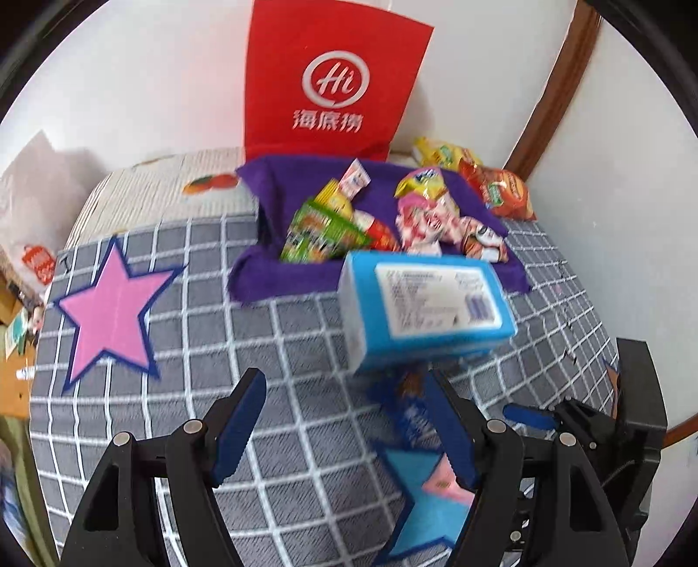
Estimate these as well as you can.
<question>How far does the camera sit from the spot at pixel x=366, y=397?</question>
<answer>21.2 centimetres.</answer>
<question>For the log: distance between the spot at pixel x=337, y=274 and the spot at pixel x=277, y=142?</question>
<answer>22.8 centimetres.</answer>
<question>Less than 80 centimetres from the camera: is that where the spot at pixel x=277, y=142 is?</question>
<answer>Yes.</answer>
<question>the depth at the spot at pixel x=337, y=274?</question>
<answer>24.4 centimetres.</answer>
